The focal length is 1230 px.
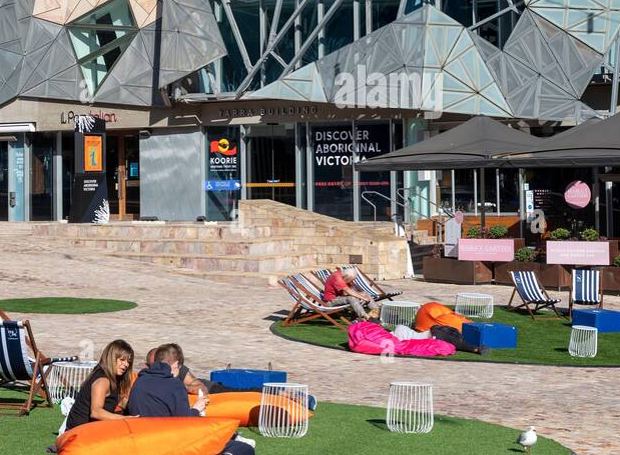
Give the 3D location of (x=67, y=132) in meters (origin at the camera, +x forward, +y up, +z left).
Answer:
(41.44, 3.18, 8.04)

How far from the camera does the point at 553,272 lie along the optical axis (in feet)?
79.4

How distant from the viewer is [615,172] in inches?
1099

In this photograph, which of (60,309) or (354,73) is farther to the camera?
(354,73)

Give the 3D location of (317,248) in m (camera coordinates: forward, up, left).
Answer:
(28.86, -0.48, -0.17)

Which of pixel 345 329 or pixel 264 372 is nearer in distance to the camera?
pixel 264 372

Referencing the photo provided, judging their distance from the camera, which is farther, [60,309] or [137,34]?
[137,34]

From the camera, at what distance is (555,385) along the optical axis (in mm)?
13445

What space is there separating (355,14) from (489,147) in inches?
532

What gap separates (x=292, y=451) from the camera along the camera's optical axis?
31.5 feet

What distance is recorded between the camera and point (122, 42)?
135ft

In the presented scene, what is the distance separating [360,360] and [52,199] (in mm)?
28154

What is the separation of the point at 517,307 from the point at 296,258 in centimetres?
770

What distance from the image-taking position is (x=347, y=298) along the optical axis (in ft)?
60.7

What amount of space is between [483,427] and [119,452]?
11.8 feet

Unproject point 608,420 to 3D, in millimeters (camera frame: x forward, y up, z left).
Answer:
(11302, -1772, -2736)

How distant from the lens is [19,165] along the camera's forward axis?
42.0m

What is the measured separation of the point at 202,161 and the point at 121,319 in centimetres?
2125

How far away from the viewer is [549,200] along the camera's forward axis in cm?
3501

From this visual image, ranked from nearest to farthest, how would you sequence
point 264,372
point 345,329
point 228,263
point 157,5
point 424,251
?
point 264,372 < point 345,329 < point 228,263 < point 424,251 < point 157,5

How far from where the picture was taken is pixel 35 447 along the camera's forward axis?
31.8 feet

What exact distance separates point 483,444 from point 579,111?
2622 cm

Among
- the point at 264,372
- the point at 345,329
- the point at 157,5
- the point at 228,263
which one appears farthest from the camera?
the point at 157,5
